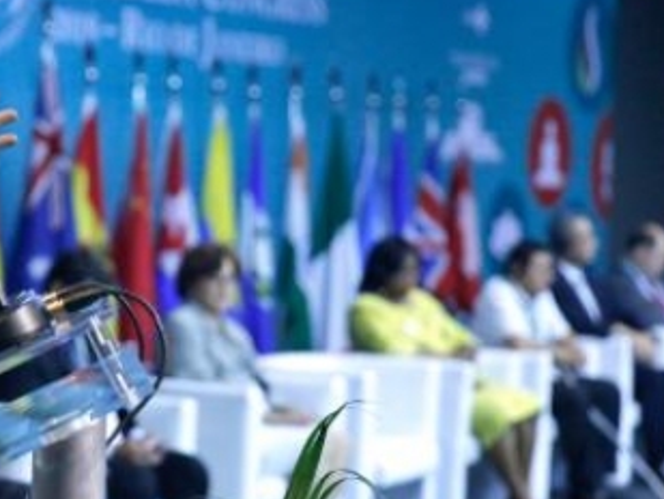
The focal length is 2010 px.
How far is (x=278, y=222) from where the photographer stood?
25.7 feet

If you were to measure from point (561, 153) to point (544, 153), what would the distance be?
0.18 metres

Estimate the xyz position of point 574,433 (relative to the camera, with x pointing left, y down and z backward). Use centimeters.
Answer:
(-94, 71, -784)

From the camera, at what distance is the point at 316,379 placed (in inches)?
263

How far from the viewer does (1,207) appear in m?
6.43

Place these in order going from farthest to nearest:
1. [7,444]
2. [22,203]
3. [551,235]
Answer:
1. [551,235]
2. [22,203]
3. [7,444]

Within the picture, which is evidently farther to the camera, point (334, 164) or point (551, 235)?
point (551, 235)

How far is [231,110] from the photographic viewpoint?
7.66m

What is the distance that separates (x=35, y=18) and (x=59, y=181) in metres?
0.61

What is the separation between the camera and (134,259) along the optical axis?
6.81 m

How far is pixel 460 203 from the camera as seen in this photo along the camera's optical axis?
887cm

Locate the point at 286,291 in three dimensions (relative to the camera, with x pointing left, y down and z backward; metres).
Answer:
(0.17, 0.16, -7.75)

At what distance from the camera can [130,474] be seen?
5.37m

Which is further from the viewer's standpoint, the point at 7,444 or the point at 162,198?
the point at 162,198

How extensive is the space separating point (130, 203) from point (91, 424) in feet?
17.9

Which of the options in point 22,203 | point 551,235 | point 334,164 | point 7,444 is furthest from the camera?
point 551,235

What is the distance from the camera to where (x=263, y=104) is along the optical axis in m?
7.85

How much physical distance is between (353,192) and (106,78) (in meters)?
1.59

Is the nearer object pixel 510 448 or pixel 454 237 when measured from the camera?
pixel 510 448

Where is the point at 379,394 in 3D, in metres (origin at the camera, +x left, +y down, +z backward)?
(-0.17, 0.51, -7.10)

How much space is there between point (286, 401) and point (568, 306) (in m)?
2.15

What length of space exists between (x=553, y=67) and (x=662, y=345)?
6.11 ft

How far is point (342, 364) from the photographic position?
23.5 feet
